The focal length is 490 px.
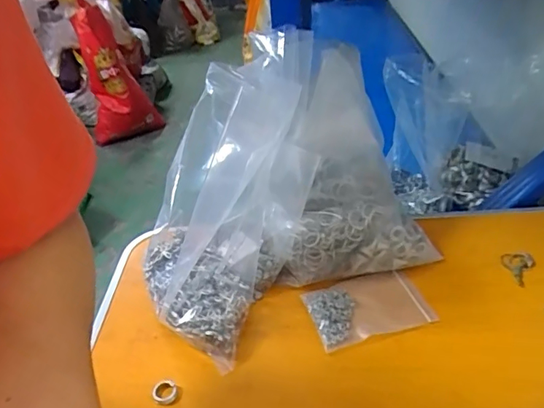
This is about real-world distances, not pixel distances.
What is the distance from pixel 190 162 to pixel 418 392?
0.312m

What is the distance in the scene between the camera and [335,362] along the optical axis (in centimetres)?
47.0

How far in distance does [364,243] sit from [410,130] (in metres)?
0.337

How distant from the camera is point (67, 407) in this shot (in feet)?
0.839

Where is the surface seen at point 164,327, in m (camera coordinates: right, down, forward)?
(-0.112, 0.129, 0.514)

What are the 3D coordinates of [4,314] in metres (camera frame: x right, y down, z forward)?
(-0.144, 0.059, 0.265)

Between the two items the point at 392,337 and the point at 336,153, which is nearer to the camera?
the point at 392,337

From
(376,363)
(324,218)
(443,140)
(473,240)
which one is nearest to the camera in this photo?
(376,363)

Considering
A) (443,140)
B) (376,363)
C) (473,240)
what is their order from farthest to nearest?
(443,140), (473,240), (376,363)

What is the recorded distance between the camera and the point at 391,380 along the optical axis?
0.443 m

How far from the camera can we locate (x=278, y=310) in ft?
1.725

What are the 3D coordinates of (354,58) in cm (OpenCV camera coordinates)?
(10.1, -18.0, 60.9)

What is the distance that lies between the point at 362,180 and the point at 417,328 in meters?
0.162

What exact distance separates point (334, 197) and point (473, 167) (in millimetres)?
357

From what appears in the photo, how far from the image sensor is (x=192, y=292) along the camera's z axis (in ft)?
1.682

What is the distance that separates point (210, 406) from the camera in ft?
1.440

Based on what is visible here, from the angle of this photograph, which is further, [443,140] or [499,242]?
[443,140]

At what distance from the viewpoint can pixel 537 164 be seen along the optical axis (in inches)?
24.62

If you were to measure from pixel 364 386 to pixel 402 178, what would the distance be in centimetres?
51.5

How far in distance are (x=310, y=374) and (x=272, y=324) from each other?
2.71 inches

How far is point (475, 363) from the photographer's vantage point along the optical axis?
451 mm

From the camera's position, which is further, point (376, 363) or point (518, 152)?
point (518, 152)

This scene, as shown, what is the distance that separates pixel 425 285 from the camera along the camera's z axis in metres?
0.533
